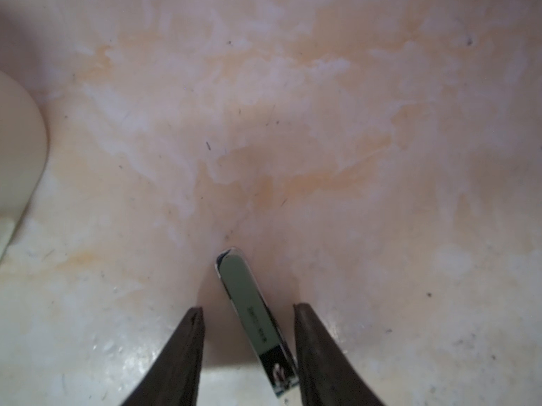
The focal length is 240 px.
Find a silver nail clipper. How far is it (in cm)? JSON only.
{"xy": [242, 283], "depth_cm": 9.8}
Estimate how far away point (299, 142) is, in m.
0.101
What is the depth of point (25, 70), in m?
0.096
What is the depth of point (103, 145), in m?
0.098
